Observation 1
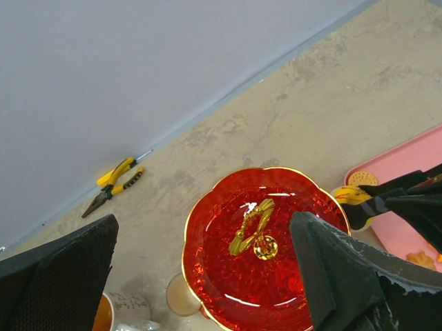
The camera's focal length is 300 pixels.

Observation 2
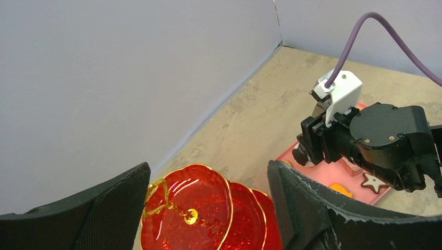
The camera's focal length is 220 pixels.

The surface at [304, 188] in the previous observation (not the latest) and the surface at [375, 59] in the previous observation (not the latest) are 19 in apart.
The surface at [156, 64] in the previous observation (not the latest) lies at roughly 22 in from the camera.
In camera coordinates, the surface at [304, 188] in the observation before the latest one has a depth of 11 in.
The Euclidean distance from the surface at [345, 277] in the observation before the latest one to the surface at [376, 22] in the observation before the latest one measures 29 in.
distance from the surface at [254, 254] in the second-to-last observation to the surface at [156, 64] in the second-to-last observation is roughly 16 in
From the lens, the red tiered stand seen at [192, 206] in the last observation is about 14 in away.
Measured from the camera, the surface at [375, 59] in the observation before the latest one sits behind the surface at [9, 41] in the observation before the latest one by 8 in.
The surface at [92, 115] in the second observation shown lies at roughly 23 in from the camera.
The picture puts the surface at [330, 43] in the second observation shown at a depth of 30 in.
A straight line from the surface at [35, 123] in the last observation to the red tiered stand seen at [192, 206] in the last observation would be 17 in long.
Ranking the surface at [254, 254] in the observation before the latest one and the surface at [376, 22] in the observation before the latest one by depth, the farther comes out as the surface at [376, 22] in the observation before the latest one.
